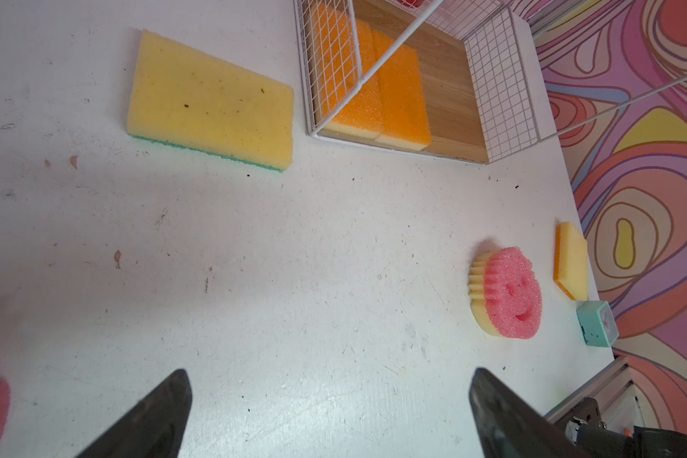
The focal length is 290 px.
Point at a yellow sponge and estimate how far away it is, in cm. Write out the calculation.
Pixel: (571, 243)
Edge pixels: (570, 223), (570, 298)
Size in the image = 298 - 223 = 75 px
Actual size: about 12.5 cm
Depth = focal length * actual size / size in the image = 290 * 12.5 / 75 = 48.3 cm
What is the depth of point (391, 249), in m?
0.308
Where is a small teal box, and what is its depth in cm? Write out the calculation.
Pixel: (596, 318)
Edge pixels: (582, 328), (614, 318)
Size in the image = sqrt((614 - 582)^2 + (328 - 318)^2) = 34 px
Actual size: about 6.1 cm
Depth = focal length * actual size / size in the image = 290 * 6.1 / 34 = 52.0 cm
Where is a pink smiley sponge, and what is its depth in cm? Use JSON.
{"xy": [505, 288], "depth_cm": 33.9}
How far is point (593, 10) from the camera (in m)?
0.625
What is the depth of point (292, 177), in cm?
26.4
